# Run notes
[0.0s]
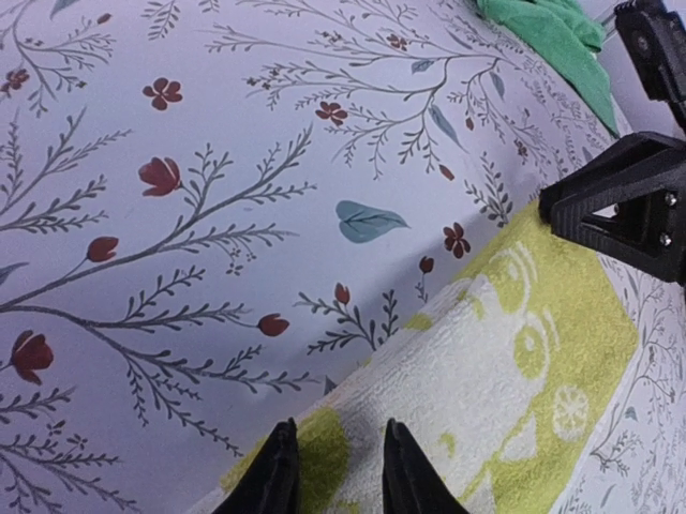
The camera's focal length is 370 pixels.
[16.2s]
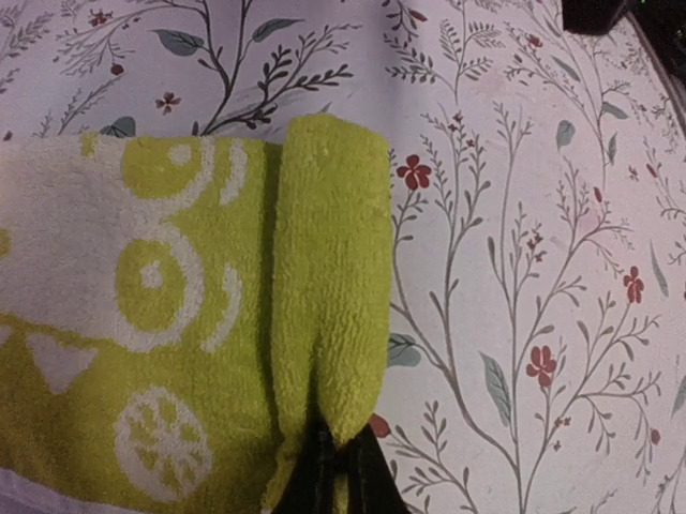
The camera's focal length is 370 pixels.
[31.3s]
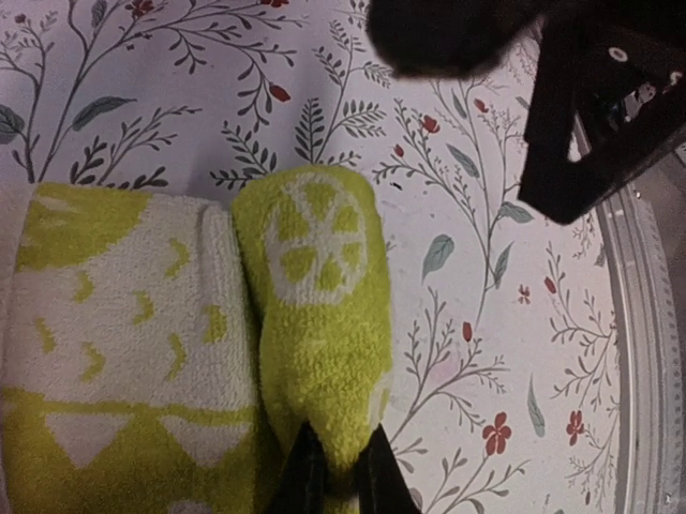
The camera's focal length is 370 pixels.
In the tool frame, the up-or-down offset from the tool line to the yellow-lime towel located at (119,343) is 0.032 m up.
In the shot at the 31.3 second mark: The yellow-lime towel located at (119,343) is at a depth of 0.079 m.
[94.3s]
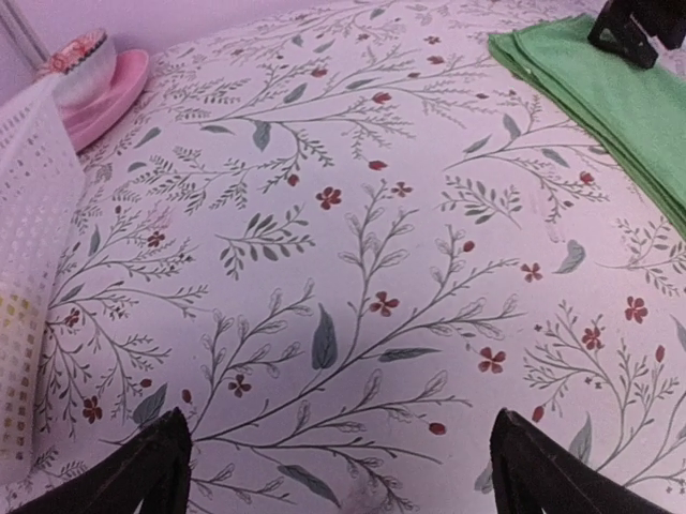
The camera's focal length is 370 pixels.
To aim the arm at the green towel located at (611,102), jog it 0.216 m to the right and 0.101 m up.
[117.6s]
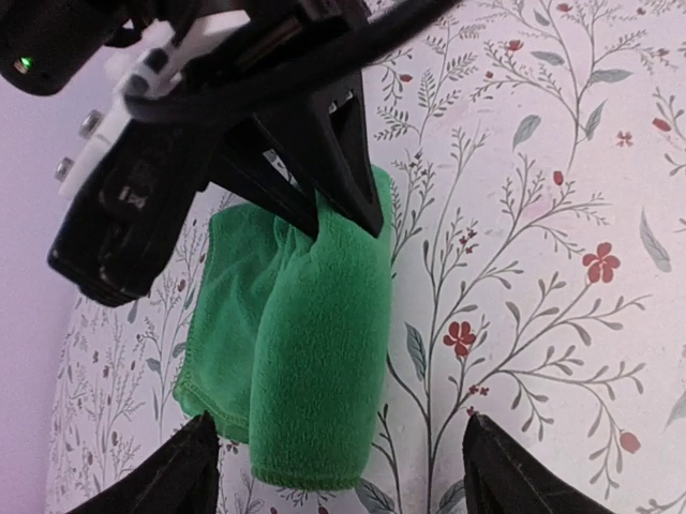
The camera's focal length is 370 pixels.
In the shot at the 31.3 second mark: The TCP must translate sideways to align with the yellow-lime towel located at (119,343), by 0.056 m to the left.
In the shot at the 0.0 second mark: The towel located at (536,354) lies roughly 0.101 m from the fingertips.
